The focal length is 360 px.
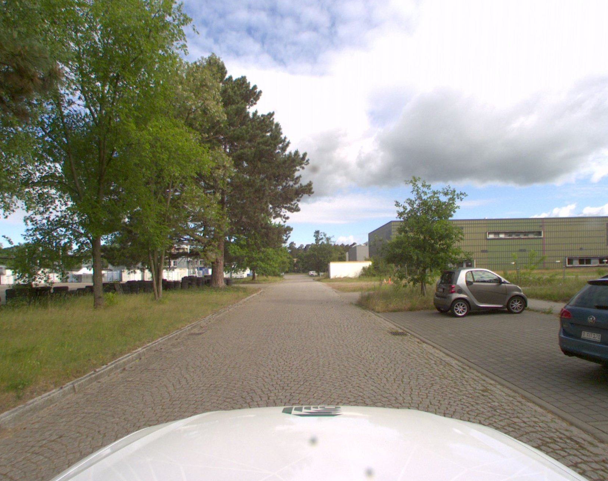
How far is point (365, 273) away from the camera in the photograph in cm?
5192

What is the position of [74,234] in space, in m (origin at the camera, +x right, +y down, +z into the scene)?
(-7.84, -0.16, 12.35)

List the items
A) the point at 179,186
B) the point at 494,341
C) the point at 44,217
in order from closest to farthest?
the point at 494,341, the point at 179,186, the point at 44,217

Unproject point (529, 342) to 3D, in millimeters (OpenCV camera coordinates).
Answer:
(4663, 2077, 7233)

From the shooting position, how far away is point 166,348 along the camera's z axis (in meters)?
7.88

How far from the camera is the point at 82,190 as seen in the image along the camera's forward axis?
13481mm

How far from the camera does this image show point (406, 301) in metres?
14.0

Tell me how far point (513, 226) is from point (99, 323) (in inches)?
2905

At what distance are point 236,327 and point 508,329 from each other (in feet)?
23.8

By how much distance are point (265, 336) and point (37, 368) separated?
14.9 feet

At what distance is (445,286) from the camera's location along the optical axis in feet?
38.7

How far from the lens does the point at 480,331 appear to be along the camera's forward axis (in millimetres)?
8644

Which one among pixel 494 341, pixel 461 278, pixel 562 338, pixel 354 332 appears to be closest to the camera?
pixel 562 338

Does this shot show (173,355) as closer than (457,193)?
Yes

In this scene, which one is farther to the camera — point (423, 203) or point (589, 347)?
point (423, 203)

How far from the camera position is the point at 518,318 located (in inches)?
398

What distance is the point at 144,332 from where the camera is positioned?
8.22 meters

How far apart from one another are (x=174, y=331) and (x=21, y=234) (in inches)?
379

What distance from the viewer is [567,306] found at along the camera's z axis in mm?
5150

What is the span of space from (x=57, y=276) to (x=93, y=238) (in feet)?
11.5

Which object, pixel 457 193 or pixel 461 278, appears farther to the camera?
pixel 457 193

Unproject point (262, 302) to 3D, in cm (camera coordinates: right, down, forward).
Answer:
(-217, 321, 1860)

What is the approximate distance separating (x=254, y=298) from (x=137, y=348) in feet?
46.7
